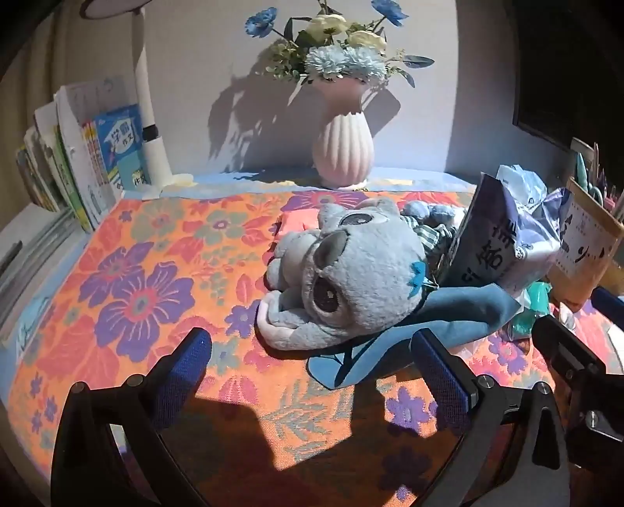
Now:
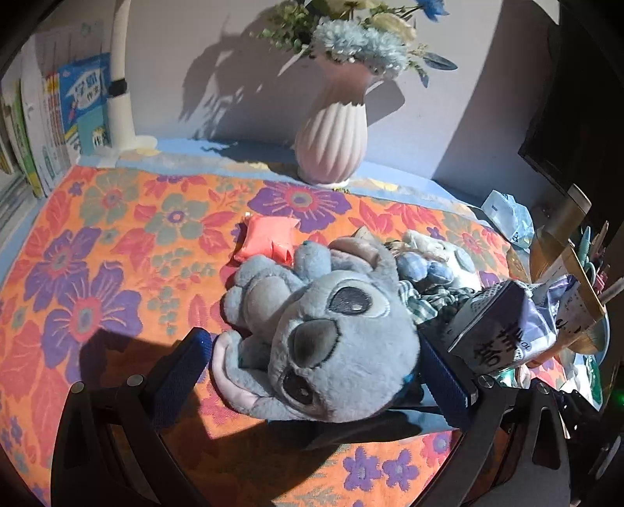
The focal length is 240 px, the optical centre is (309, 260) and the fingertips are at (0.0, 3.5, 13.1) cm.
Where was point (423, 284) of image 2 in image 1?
[428, 222]
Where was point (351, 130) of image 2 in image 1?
[356, 135]
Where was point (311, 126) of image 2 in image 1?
[322, 139]
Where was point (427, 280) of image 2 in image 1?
[431, 220]
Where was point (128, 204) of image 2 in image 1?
[176, 222]
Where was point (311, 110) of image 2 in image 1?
[320, 128]
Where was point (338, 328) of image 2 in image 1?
[347, 232]
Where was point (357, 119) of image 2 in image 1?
[359, 125]
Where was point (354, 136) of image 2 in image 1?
[360, 140]
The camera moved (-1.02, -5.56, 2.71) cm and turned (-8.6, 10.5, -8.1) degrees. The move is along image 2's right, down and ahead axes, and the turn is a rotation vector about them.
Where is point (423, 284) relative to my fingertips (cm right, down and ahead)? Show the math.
Match in image 1: (428, 222)
Lens distortion: noticeable, but triangulation still works here
Without the rotation = (428, 222) rotated by (8.6, -10.5, 8.1) degrees = (386, 202)
Parallax in y = 202 - 284 = -82 px
Pixels from centre = 202 - 260 = -58 px
Depth = (focal length * move down - pixels from centre * move ahead) / parallax = (240 * (-5.56) - (-58) * 2.71) / (-82) = (-1334.4 - (-157.18)) / (-82) = -1177.22 / (-82) = 14.4 cm
Right of the camera: about 7.5 cm
Down from the camera: about 1.5 cm
From the fingertips = (right, down, depth) - fingertips = (7.5, 1.5, 14.4) - (0.0, 3.5, 13.1) = (7.5, -2.0, 1.3) cm
Would closing now pinch that exact spot? no
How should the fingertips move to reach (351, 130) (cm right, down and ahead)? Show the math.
Match in image 1: (356, 135)
Lens distortion: noticeable, but triangulation still works here
Without the rotation = (356, 135) rotated by (8.6, -10.5, 8.1) degrees = (335, 95)
Parallax in y = 95 - 130 = -35 px
Pixels from centre = 95 - 260 = -165 px
Depth = (focal length * move down - pixels from centre * move ahead) / parallax = (240 * (-5.56) - (-165) * 2.71) / (-35) = (-1334.4 - (-447.15)) / (-35) = -887.25 / (-35) = 25.4 cm
Right of the camera: about 4.9 cm
Down from the camera: about -15.6 cm
From the fingertips = (right, down, depth) - fingertips = (4.9, -15.6, 25.4) - (0.0, 3.5, 13.1) = (4.9, -19.1, 12.3) cm
Would closing now pinch that exact spot? no
